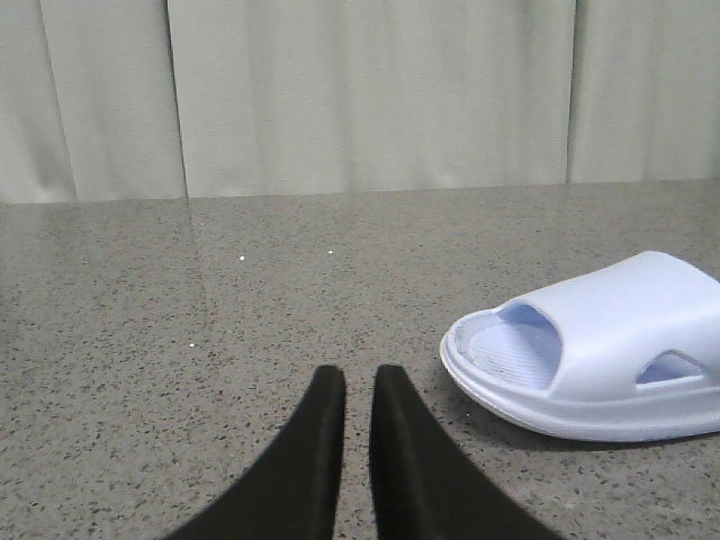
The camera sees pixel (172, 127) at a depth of 59.8 cm.
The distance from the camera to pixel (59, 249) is 48.3 cm.
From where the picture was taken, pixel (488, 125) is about 62.2 cm away.
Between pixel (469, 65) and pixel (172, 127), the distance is 32.6 cm.
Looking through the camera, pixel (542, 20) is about 58.8 cm away.
